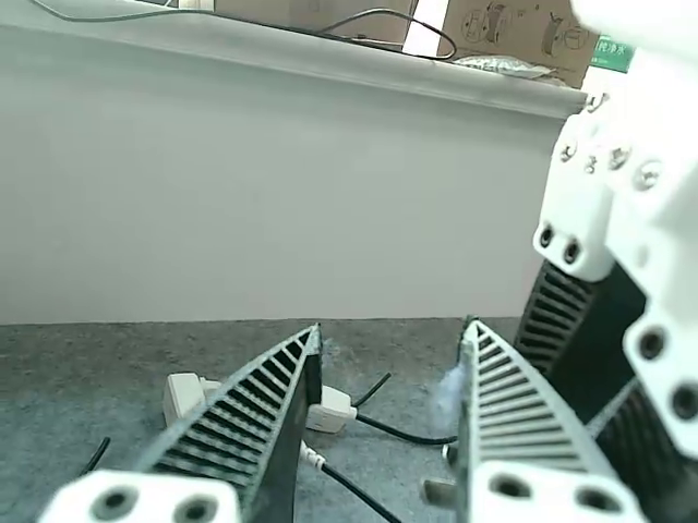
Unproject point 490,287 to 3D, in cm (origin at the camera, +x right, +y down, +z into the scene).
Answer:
(23.9, 4.0, 84.0)

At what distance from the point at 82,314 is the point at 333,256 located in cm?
34.4

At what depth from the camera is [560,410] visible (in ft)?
0.295

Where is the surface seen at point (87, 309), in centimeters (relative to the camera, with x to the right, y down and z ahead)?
(-34.5, 6.1, 65.0)

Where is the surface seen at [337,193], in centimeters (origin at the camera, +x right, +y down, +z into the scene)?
(-1.7, -9.7, 67.4)

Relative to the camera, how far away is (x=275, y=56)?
0.545 metres

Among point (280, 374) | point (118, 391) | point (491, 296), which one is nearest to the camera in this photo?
point (280, 374)

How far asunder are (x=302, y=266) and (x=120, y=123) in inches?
11.63

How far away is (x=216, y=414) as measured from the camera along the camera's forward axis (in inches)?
3.75

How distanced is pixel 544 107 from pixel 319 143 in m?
0.317

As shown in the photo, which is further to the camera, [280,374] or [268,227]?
[268,227]

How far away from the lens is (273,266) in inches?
27.58

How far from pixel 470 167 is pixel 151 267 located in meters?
0.464

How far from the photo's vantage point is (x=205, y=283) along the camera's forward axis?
2.241 feet

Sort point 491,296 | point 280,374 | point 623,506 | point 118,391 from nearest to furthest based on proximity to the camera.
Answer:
point 623,506
point 280,374
point 118,391
point 491,296

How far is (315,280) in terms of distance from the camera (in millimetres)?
733

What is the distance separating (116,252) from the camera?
62.5 centimetres

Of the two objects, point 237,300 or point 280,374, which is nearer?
point 280,374

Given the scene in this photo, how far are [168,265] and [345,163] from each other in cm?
27.1

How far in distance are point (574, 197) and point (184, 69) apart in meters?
0.521

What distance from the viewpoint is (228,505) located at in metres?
0.072

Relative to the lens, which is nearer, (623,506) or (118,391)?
(623,506)

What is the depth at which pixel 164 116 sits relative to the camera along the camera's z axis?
56.3cm
